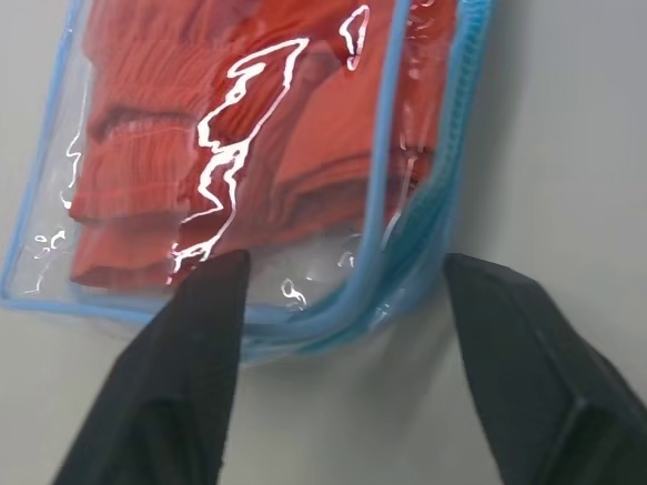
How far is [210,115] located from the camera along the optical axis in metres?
0.13

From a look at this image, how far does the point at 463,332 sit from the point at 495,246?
1.19 inches

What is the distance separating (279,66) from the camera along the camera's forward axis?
12.0 centimetres

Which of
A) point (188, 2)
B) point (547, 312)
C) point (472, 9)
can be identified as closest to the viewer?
point (547, 312)

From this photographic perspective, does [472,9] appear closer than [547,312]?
No

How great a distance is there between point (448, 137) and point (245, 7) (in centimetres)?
7.9

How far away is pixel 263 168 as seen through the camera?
0.12 metres

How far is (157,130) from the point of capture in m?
0.14

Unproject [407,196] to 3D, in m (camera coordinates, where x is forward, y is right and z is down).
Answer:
(0.096, 0.018, -0.010)

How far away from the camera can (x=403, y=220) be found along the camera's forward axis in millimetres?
97

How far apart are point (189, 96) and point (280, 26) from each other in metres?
0.04

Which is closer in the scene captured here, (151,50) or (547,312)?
(547,312)

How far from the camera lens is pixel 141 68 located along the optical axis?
0.14 m

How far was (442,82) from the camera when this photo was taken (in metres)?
0.10

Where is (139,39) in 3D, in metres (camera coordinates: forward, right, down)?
(0.148, -0.063, -0.070)

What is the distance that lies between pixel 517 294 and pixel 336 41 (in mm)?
77

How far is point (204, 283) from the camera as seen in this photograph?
84 millimetres

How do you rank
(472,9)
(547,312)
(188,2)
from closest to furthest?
(547,312)
(472,9)
(188,2)

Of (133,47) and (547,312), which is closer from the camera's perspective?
(547,312)

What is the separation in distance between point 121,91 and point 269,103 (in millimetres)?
62

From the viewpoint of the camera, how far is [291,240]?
114mm

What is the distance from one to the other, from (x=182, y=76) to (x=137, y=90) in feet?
0.06

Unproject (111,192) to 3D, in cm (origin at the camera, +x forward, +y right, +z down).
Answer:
(14.5, -7.1, -1.7)
